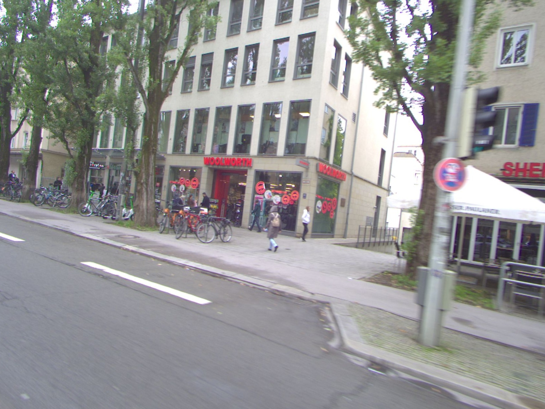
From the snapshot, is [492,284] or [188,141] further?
[188,141]

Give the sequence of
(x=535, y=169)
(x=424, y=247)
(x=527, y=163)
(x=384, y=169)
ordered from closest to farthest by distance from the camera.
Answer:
(x=424, y=247), (x=535, y=169), (x=527, y=163), (x=384, y=169)

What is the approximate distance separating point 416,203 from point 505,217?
209 cm

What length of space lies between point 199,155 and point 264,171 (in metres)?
5.14

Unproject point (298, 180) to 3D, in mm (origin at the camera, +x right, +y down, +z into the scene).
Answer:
(1566, -1409, 20232)

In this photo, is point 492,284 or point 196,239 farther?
point 196,239

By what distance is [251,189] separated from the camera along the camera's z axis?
2015 cm

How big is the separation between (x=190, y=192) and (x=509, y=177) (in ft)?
59.2

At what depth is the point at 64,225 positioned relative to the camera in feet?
41.1

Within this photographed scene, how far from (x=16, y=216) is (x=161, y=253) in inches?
332

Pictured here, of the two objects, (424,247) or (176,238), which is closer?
(424,247)

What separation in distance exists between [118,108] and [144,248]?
732 cm

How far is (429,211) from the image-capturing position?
27.7 feet

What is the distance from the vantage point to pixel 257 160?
20084 mm

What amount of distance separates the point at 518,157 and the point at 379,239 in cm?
1218

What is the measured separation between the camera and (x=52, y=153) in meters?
36.4

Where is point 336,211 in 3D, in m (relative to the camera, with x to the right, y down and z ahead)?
(4.08, 0.42, 21.18)

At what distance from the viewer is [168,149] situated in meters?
24.6

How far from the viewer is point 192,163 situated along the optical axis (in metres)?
23.1

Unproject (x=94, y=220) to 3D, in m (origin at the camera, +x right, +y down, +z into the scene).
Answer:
(-7.94, 0.69, 15.16)

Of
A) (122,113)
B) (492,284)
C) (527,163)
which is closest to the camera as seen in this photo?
(492,284)

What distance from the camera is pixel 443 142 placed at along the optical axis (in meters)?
4.29

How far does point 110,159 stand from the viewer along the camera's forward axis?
28.6m
